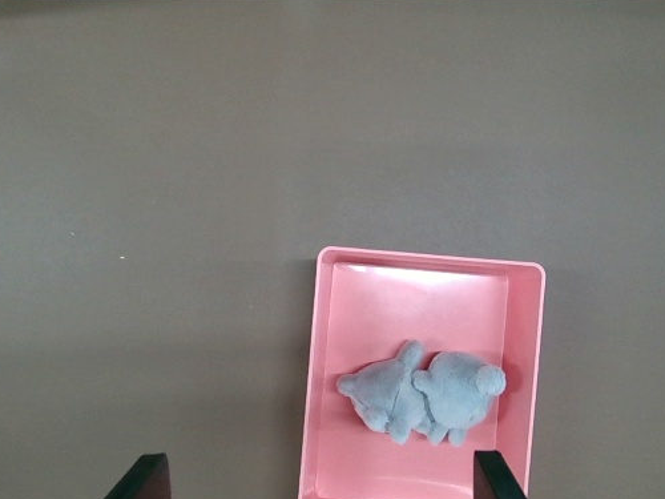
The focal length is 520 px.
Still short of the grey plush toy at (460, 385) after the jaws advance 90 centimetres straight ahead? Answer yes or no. No
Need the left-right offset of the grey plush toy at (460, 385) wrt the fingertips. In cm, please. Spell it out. Right by thirteen centimetres
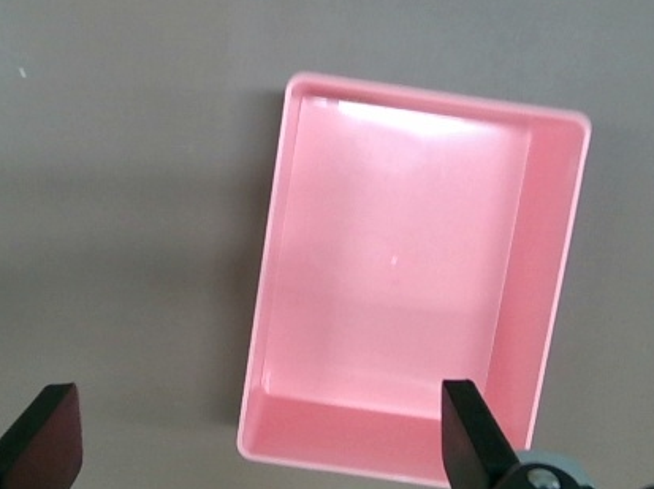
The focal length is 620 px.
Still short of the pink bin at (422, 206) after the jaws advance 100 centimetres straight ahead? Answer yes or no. No
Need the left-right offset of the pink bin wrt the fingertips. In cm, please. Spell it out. Right by thirteen centimetres
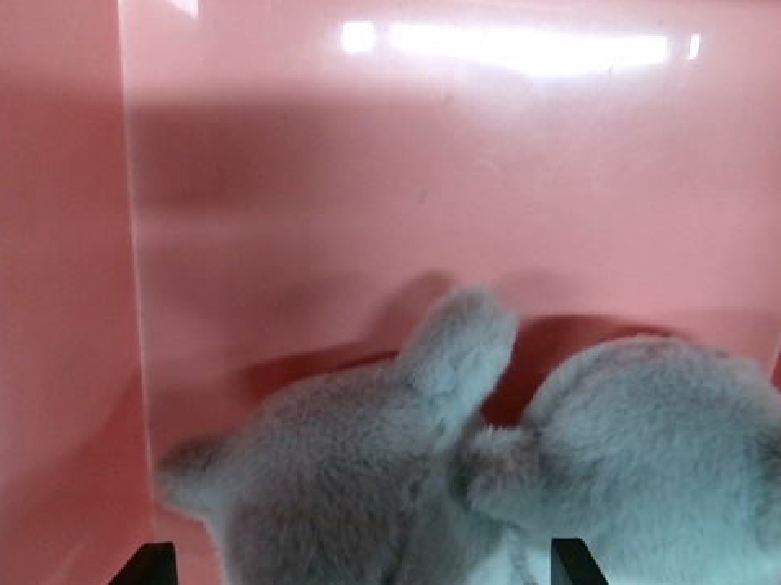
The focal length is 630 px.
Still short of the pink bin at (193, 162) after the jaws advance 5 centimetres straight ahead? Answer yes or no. No
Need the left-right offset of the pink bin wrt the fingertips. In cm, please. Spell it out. Left by five centimetres
